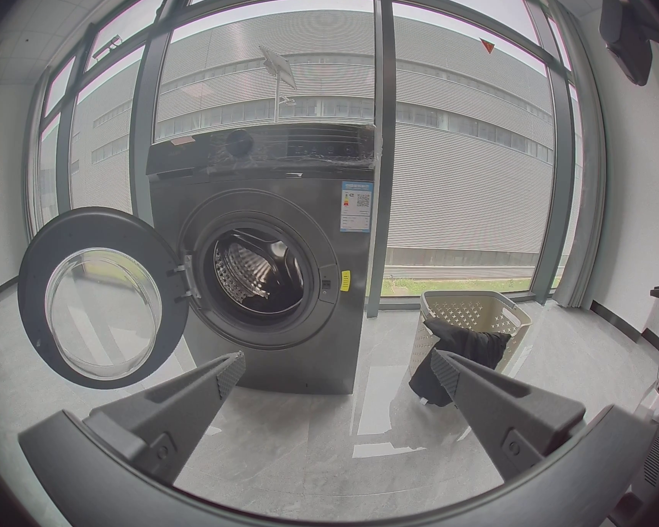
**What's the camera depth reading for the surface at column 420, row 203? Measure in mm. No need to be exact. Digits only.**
1033

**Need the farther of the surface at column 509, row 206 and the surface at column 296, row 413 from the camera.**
surface at column 509, row 206

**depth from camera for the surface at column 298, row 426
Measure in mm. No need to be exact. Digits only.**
539

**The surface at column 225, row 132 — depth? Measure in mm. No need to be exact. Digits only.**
365

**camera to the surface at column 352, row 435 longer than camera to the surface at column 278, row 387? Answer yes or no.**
no

